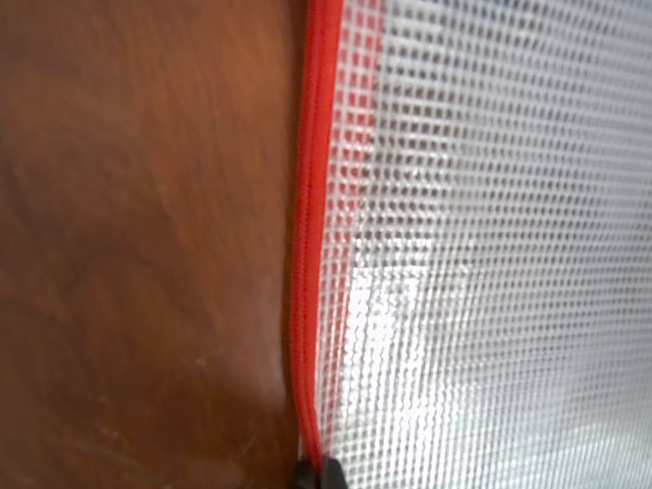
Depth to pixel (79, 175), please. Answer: That's 70 mm.
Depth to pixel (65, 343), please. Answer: That's 74 mm.
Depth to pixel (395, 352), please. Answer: That's 95 mm.
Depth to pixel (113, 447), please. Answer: That's 80 mm.
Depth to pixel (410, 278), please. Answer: That's 92 mm.
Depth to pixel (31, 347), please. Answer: That's 72 mm.
